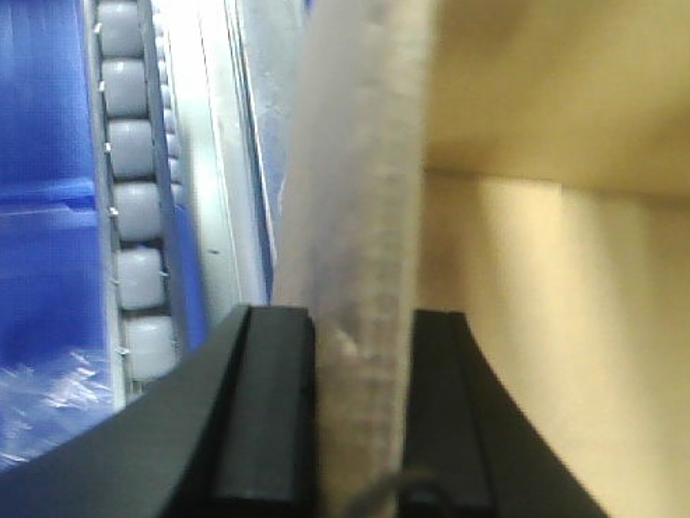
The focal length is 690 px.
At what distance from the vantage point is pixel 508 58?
212 mm

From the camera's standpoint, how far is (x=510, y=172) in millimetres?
332

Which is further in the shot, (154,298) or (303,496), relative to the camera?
(154,298)

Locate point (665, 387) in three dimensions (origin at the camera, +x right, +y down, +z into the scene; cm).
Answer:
(14.5, 5.8, 32.3)

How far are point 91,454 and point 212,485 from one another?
0.044ft

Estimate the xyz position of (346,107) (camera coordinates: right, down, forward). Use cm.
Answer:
(0.0, -2.3, 10.4)

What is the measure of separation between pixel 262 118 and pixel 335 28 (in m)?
0.237

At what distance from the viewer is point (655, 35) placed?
19.0cm

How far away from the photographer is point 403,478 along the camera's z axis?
7.7 centimetres

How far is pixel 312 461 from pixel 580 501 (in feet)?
0.099

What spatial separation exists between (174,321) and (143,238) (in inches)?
1.80

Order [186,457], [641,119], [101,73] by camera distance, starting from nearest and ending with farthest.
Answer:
1. [186,457]
2. [641,119]
3. [101,73]

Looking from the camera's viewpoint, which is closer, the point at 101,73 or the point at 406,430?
the point at 406,430

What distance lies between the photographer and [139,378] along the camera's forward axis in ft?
1.124

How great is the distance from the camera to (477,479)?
2.97 inches

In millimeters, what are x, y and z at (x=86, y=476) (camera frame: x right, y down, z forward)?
(-25, 21, 70)

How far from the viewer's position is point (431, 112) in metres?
0.263

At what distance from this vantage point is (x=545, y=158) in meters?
0.308

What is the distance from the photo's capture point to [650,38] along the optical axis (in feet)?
0.627

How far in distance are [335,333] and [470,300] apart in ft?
0.756

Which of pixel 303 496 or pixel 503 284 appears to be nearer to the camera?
pixel 303 496

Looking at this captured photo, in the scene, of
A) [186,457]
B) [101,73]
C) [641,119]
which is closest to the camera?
[186,457]

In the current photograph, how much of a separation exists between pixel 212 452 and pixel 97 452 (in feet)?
0.041
